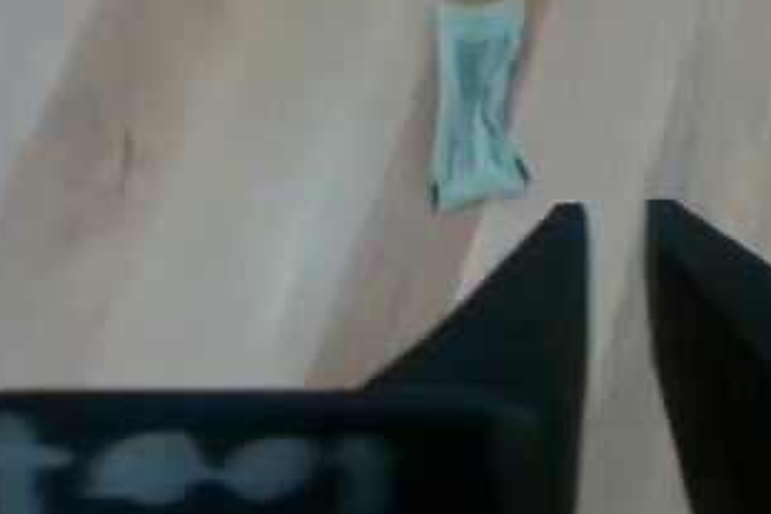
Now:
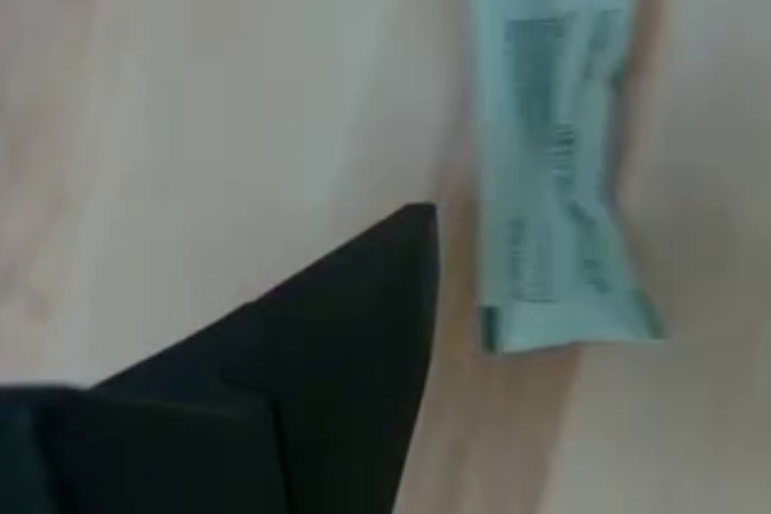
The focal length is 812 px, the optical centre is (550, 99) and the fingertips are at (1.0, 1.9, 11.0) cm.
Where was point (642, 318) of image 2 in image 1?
[518, 172]
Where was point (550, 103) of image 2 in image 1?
[477, 76]
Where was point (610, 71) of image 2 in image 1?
[508, 63]
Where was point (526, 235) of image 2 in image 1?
[458, 144]
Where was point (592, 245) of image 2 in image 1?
[494, 141]
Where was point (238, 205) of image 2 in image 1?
[293, 123]
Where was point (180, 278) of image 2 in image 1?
[252, 161]
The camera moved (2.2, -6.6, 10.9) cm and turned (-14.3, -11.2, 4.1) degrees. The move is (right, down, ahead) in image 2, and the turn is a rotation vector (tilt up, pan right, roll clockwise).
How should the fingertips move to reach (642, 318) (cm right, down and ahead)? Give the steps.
In image 1: (518, 172)
Lens distortion: small
Corrected for the turn = (518, 172) rotated by (14.3, 11.2, -4.1) degrees = (677, -36)
Disparity in y = -36 − 318 = -354 px
Pixels from centre = -36 − 99 = -135 px
Depth = (focal length × move down − pixels from centre × move ahead) ÷ disparity = (812 × (-6.6) − (-135) × 10.9) ÷ (-354) = (-5359.2 − (-1471.5)) ÷ (-354) = -3887.7 ÷ (-354) = 11.0 cm
Right of the camera = (x − centre x) × depth ÷ focal length = (642 − 550) × 11.0 ÷ 812 = 1.2 cm
Down from the camera = (y − centre y) × depth ÷ focal length = (318 − 99) × 11.0 ÷ 812 = 3.0 cm
Offset = (right, down, depth) − fingertips = (1.2, 3.0, 11.0) − (1.0, 1.9, 11.0) = (0.2, 1.1, 0.0) cm
Is that point where the fingertips would close? maybe
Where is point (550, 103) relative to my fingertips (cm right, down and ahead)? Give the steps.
In image 1: (477, 76)
Lens distortion: small
Corrected for the turn = (477, 76) rotated by (14.3, 11.2, -4.1) degrees = (628, -134)
Disparity in y = -134 − 103 = -237 px
Pixels from centre = -134 − 99 = -233 px
Depth = (focal length × move down − pixels from centre × move ahead) ÷ disparity = (812 × (-6.6) − (-233) × 10.9) ÷ (-237) = (-5359.2 − (-2539.7)) ÷ (-237) = -2819.5 ÷ (-237) = 11.9 cm
Right of the camera = (x − centre x) × depth ÷ focal length = (550 − 550) × 11.9 ÷ 812 = 0.0 cm
Down from the camera = (y − centre y) × depth ÷ focal length = (103 − 99) × 11.9 ÷ 812 = 0.1 cm
Offset = (right, down, depth) − fingertips = (0.0, 0.1, 11.9) − (1.0, 1.9, 11.0) = (-1.0, -1.8, 0.9) cm
Is that point where the fingertips would close? no
